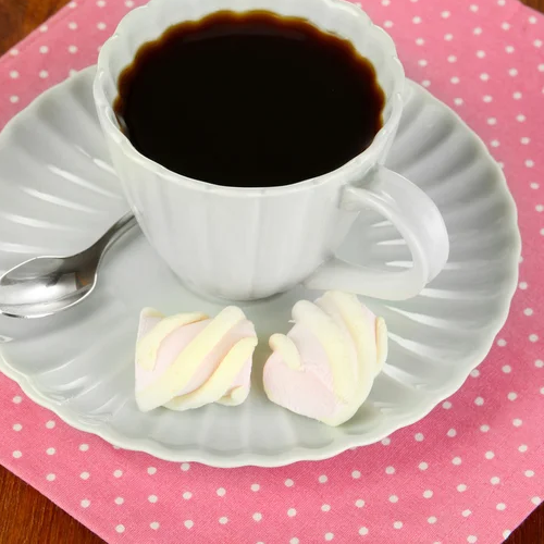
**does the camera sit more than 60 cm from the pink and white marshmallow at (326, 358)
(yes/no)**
No

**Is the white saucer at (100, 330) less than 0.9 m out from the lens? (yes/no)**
Yes

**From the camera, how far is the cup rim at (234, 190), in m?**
Roughly 0.324 m

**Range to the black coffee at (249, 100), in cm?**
Roughly 35.6 cm

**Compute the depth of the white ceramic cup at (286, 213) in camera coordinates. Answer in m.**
Roughly 0.331 m

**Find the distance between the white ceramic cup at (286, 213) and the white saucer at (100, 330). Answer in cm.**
Roughly 6.8 cm

